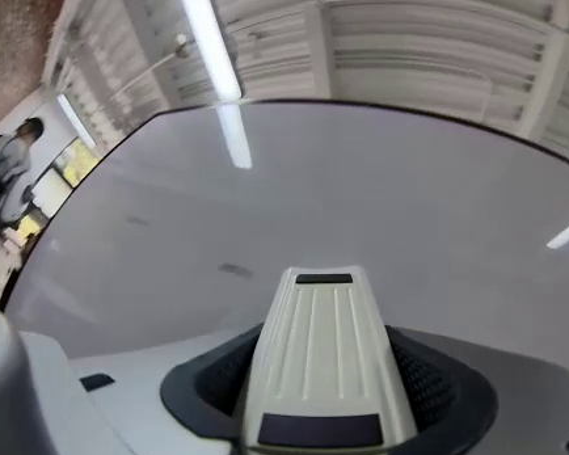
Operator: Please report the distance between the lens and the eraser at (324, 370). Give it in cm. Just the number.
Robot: 6.4
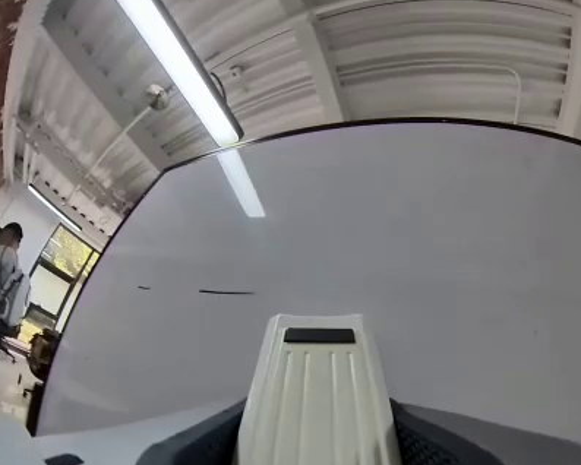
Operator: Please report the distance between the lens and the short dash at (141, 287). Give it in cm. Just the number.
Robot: 26.9
